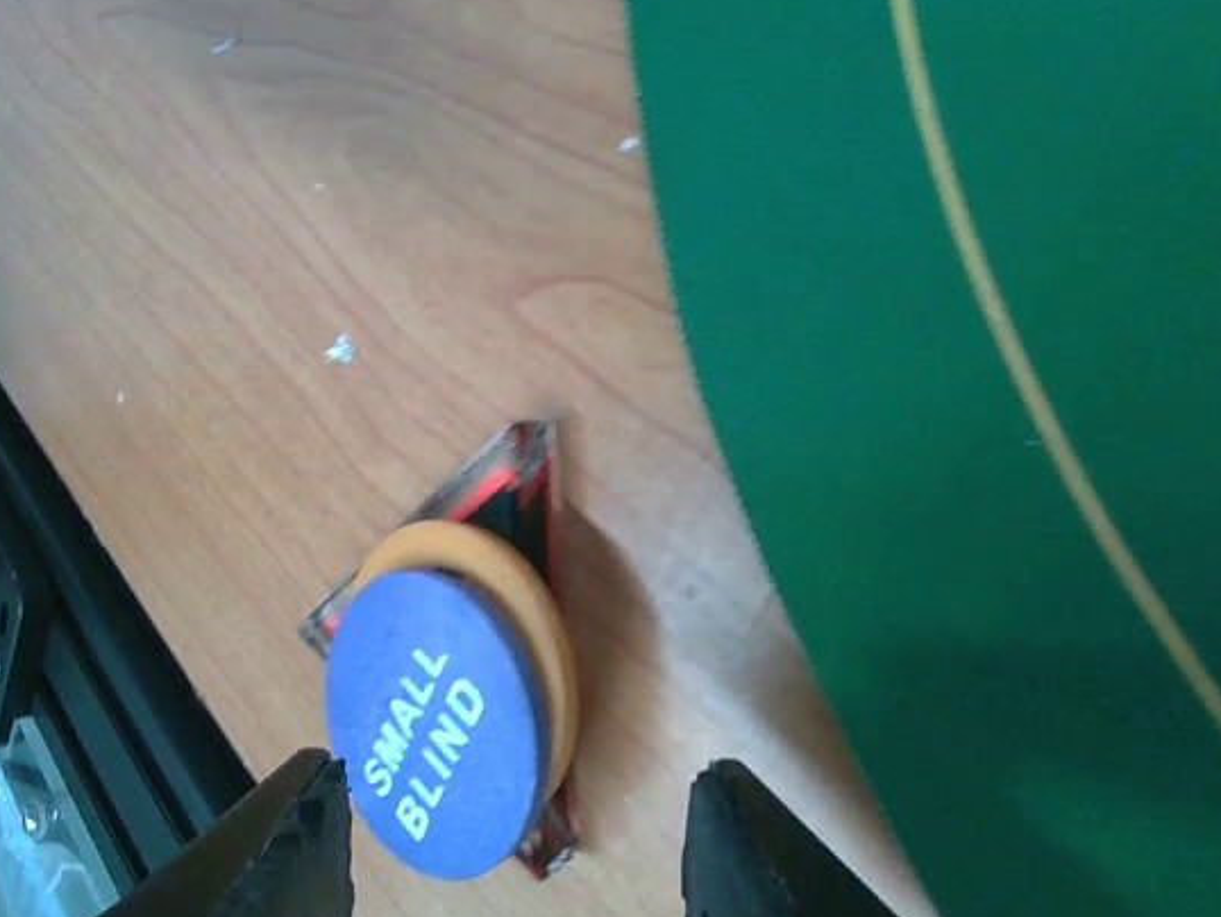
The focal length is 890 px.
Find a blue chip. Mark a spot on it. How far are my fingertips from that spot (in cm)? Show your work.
Where the fingertips would meet: at (528, 791), depth ≈ 9.6 cm
Blue chip: at (436, 702), depth ≈ 13.2 cm
Forward = object depth - fingertip depth = 13.2 - 9.6 = 3.6 cm
Right of the fingertips ≈ -1.3 cm
Down from the fingertips ≈ -0.1 cm
Straight-line distance = √(forward² + right² + down²) = √(3.6² + (-1.3)² + (-0.1)²) = 3.8 cm
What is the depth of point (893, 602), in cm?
10.3
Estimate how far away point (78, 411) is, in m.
0.256
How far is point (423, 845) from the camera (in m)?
0.135
